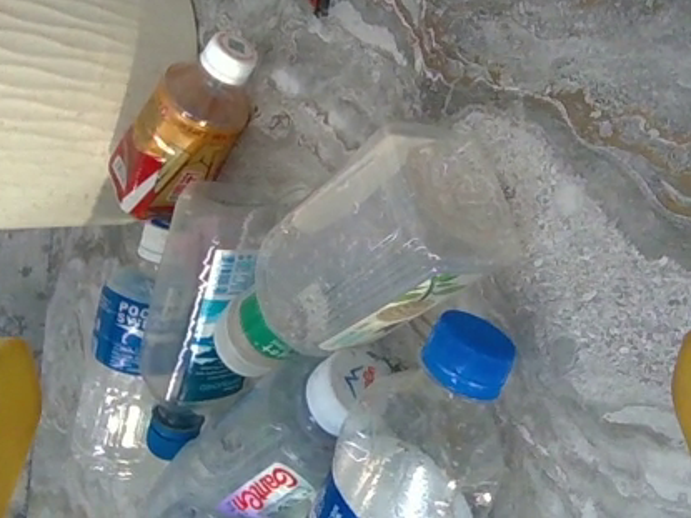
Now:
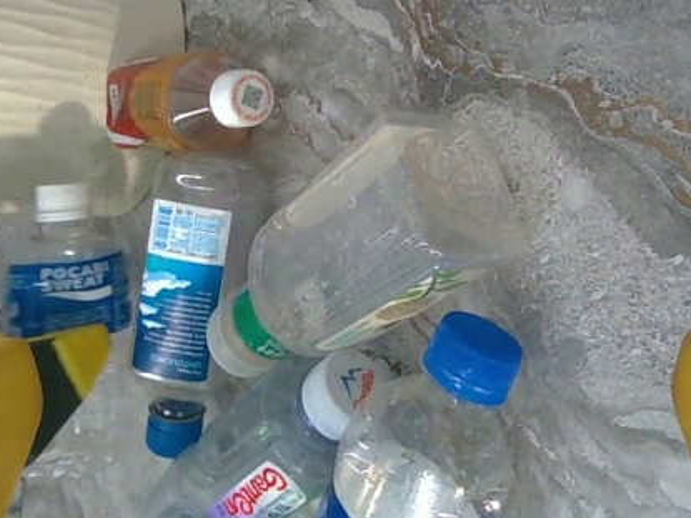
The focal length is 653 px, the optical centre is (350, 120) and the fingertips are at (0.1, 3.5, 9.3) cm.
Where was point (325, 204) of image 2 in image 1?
[330, 209]
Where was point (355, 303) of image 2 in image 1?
[356, 304]
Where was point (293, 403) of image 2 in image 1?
[297, 401]
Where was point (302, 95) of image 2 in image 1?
[309, 107]
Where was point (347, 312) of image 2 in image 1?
[349, 312]
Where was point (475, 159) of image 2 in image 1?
[474, 168]
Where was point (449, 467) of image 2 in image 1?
[443, 459]
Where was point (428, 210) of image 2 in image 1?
[428, 217]
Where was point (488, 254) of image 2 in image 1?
[485, 258]
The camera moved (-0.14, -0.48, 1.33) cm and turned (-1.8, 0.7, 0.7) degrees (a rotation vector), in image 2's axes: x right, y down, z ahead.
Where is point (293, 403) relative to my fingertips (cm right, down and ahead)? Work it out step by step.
Match in image 1: (297, 401)
Lens distortion: small
Without the rotation = (297, 401) rotated by (1.8, -0.7, -0.7) degrees = (293, 378)
Disparity in y = 378 - 403 = -25 px
Pixels from centre = 378 - 120 = 258 px
Depth = (focal length * move down - pixels from centre * move ahead) / disparity = (653 * (-0.48) - 258 * 1.33) / (-25) = (-313.44 - 343.14) / (-25) = -656.58 / (-25) = 26.3 cm
Right of the camera = (x - centre x) * depth / focal length = (293 - 350) * 26.3 / 653 = -2.3 cm
Down from the camera = (y - centre y) * depth / focal length = (403 - 120) * 26.3 / 653 = 11.4 cm
From the fingertips = (right, down, depth) - fingertips = (-2.3, 11.4, 26.3) - (0.1, 3.5, 9.3) = (-2.4, 7.9, 17.0) cm
Is that point where the fingertips would close? no
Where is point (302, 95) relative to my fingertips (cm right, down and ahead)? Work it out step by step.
Match in image 1: (309, 107)
Lens distortion: small
Without the rotation = (309, 107) rotated by (1.8, -0.7, -0.7) degrees = (301, 87)
Disparity in y = 87 - 95 = -8 px, too small to triangulate
Depth by eye ~ 35.4 cm
Right of the camera = (x - centre x) * depth / focal length = (302 - 350) * 35.4 / 653 = -2.6 cm
Down from the camera = (y - centre y) * depth / focal length = (95 - 120) * 35.4 / 653 = -1.4 cm
From the fingertips = (right, down, depth) - fingertips = (-2.6, -1.4, 35.4) - (0.1, 3.5, 9.3) = (-2.7, -4.9, 26.1) cm
Is that point where the fingertips would close? no
